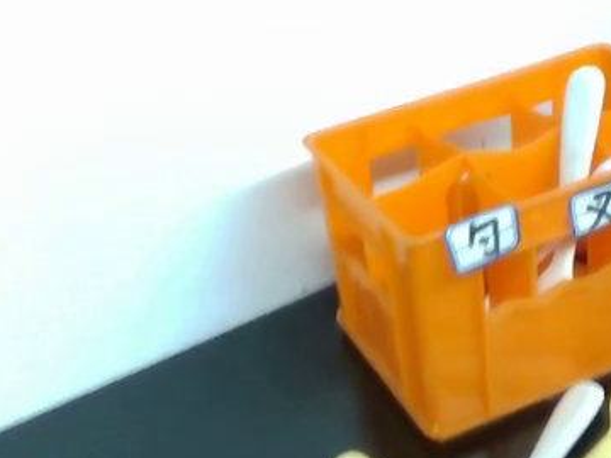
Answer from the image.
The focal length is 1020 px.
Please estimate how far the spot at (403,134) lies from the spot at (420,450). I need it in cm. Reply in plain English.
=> 18.5 centimetres or so.
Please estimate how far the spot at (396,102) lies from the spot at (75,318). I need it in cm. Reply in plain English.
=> It's about 23.7 centimetres.
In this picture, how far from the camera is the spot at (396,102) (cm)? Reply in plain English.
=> That's 64.9 centimetres.
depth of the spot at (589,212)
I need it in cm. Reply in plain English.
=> 49.7 centimetres or so.
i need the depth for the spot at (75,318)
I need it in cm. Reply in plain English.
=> Around 59.7 centimetres.
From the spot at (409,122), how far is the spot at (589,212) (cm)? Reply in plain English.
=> Approximately 14.0 centimetres.
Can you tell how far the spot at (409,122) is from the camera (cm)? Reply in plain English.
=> I'd say 60.0 centimetres.
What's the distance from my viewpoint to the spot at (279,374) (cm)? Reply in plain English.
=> It's 60.4 centimetres away.
